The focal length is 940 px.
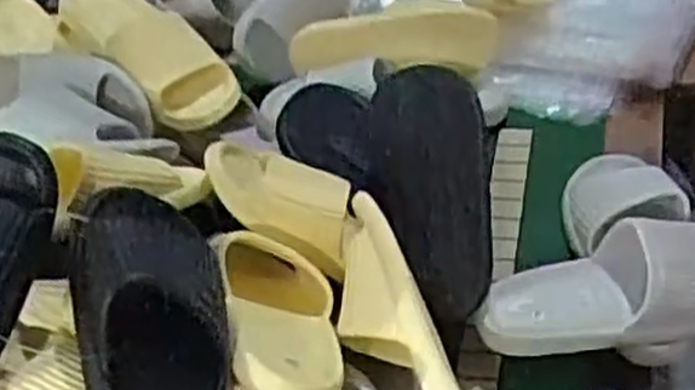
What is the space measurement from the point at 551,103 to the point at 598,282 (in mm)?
335

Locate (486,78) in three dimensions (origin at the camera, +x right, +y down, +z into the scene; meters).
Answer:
(0.170, -0.143, 1.150)

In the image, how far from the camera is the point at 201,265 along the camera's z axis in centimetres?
70.3

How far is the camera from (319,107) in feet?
3.271

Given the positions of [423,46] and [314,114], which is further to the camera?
[423,46]

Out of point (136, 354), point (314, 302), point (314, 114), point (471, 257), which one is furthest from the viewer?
point (314, 114)

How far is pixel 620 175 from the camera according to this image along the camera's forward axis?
3.267 ft

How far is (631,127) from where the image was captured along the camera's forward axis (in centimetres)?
112.5

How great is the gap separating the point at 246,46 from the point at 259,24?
4.4cm

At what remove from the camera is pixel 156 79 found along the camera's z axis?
42.96 inches

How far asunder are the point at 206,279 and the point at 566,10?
673mm

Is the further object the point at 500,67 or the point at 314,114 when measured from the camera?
the point at 500,67

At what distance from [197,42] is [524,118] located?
1.252 ft

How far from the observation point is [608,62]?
1.138 metres

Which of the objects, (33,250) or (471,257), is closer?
(33,250)

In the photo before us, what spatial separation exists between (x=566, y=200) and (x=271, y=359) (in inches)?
17.22

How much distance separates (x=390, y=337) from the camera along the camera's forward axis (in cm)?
74.7

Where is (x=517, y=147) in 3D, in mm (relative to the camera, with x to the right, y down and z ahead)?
(196, -55, 1077)

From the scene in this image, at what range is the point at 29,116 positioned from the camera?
3.109 ft

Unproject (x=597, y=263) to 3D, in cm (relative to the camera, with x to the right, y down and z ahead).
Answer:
(23.2, 6.3, 85.4)

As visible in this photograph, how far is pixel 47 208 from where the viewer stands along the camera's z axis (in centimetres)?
69.1

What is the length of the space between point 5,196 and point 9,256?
0.043 metres

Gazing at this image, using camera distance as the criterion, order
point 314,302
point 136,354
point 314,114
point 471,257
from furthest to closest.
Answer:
point 314,114 > point 471,257 > point 314,302 > point 136,354
